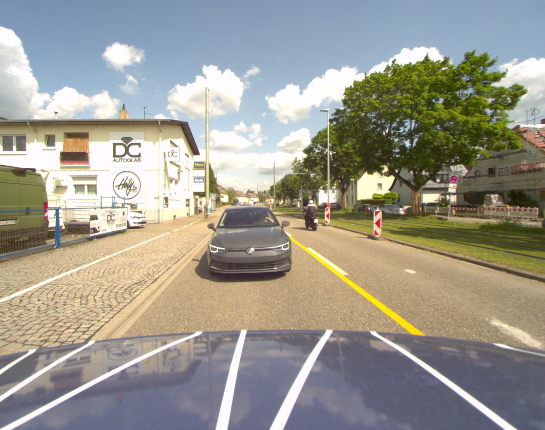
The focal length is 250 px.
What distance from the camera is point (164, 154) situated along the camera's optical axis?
56.4 feet

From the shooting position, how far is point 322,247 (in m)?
9.18

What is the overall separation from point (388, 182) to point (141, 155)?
5891 cm

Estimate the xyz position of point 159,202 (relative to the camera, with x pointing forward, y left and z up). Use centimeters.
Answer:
(1703, 809, 90)

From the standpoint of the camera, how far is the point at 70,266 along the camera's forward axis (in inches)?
233

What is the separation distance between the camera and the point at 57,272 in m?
5.40

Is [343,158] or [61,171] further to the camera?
[343,158]

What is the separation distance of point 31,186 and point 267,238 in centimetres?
791

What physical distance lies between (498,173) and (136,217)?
37252 millimetres

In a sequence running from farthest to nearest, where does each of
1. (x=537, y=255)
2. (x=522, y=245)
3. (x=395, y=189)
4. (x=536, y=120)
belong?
(x=395, y=189) → (x=536, y=120) → (x=522, y=245) → (x=537, y=255)

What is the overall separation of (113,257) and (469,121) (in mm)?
22548

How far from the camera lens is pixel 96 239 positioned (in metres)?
9.27

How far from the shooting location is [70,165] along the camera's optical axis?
16.1 metres

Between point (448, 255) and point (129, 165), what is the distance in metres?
18.0

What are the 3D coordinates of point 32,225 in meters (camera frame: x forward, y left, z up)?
(7.19, 7.64, -0.35)

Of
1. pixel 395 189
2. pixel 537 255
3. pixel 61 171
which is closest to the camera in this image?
pixel 537 255

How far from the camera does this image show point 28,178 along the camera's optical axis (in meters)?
7.13

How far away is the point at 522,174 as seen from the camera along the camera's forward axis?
2884 cm

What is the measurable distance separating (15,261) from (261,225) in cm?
682

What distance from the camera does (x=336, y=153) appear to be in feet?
129

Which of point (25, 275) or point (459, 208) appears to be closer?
point (25, 275)

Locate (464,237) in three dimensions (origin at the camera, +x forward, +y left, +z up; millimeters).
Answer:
(12821, -8679, -1017)

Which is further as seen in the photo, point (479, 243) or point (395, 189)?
point (395, 189)
